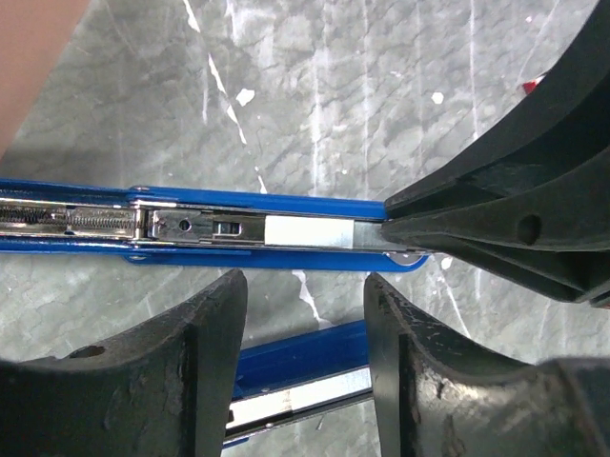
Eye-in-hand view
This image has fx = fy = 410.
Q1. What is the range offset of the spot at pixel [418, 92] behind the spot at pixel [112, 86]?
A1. The spot at pixel [418, 92] is more remote from the camera than the spot at pixel [112, 86] by 6 centimetres.

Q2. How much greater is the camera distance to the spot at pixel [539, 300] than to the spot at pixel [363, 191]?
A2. Seen from the camera, the spot at pixel [539, 300] lies further off than the spot at pixel [363, 191] by about 5 centimetres.

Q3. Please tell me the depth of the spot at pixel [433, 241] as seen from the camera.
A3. The camera sees the spot at pixel [433, 241] at a depth of 16 centimetres.

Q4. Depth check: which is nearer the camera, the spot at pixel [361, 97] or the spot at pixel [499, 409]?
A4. Between the spot at pixel [361, 97] and the spot at pixel [499, 409], the one closer to the camera is the spot at pixel [499, 409].

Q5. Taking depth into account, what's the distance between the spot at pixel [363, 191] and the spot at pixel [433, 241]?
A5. The segment joining the spot at pixel [363, 191] and the spot at pixel [433, 241] has a length of 6 centimetres.

